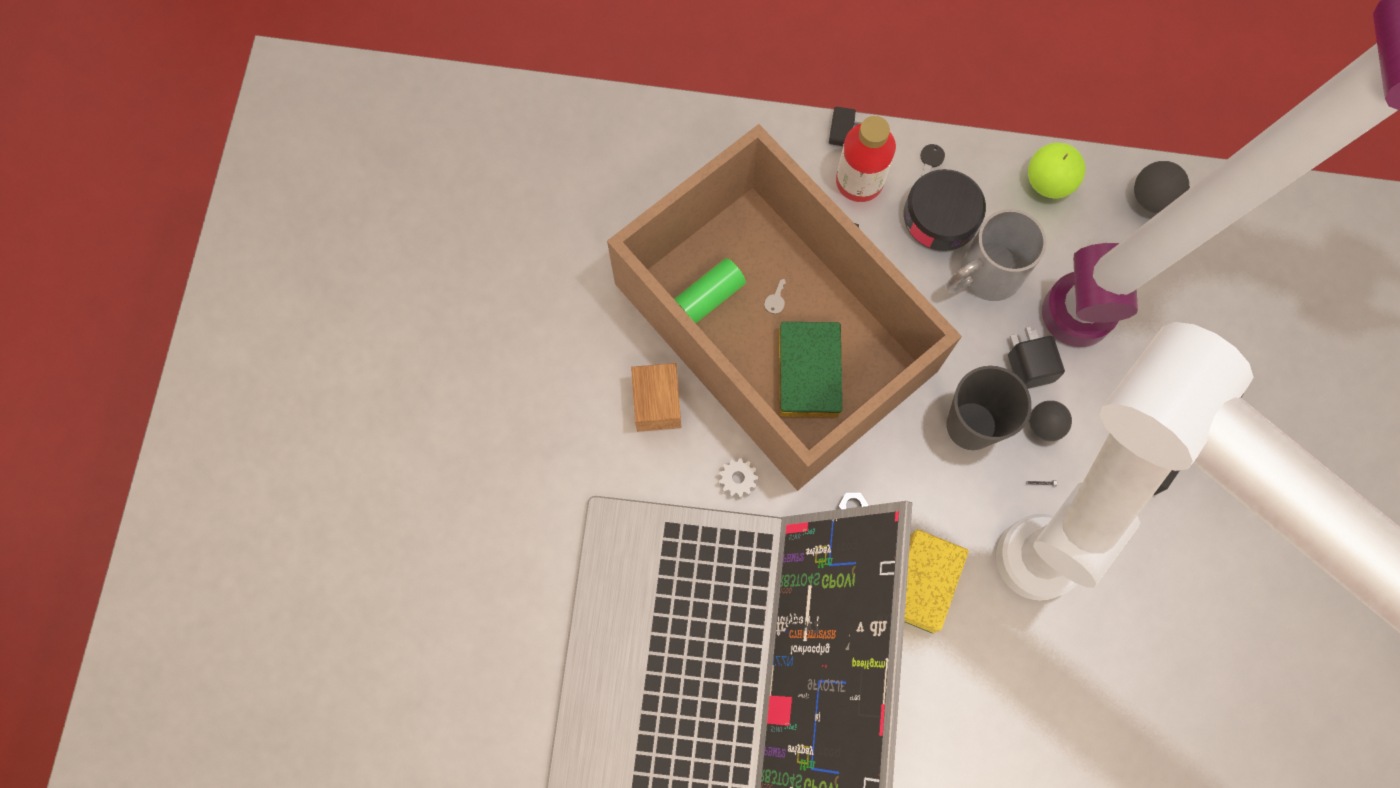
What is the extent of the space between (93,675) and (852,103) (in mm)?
1620

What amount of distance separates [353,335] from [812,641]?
1.917ft

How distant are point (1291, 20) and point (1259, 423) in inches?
75.32

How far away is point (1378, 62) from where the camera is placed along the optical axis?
0.784 metres

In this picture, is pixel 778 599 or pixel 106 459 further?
pixel 106 459

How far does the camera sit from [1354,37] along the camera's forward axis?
228.1cm

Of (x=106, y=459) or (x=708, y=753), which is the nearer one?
(x=708, y=753)

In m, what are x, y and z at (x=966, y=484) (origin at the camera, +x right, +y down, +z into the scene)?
(0.277, 0.094, 1.227)

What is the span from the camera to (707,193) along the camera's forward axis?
122.9 cm

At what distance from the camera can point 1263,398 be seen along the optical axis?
1.253 m

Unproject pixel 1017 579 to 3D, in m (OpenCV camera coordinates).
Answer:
(0.314, 0.183, 1.167)

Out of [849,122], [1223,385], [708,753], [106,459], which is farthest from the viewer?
[106,459]

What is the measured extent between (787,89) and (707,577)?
4.318ft

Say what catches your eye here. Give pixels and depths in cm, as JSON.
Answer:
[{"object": "cylinder", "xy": [711, 290], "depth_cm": 124.5}, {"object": "key", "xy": [775, 300], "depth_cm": 127.5}]

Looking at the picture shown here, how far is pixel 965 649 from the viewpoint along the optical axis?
118.2cm

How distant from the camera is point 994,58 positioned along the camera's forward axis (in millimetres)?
2266

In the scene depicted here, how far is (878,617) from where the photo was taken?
104.7 centimetres

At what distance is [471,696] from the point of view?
116.8 cm
